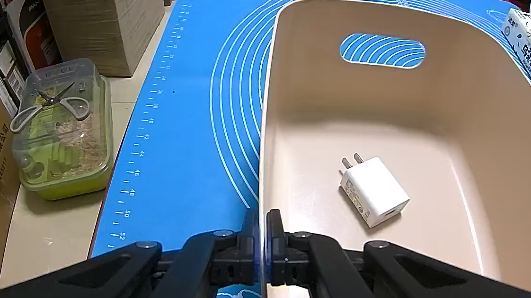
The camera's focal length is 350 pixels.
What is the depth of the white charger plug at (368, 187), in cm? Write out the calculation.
True size ≈ 3.9 cm
Edges: (350, 201), (390, 172)
Size in the image = √((390 - 350)² + (201 - 172)²) = 49 px
Distance from the camera = focal length × true size / size in the image = 350 × 3.9 / 49 = 27.9 cm
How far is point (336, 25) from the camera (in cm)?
27.7
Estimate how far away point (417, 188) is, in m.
0.292
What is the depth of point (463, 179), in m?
0.294
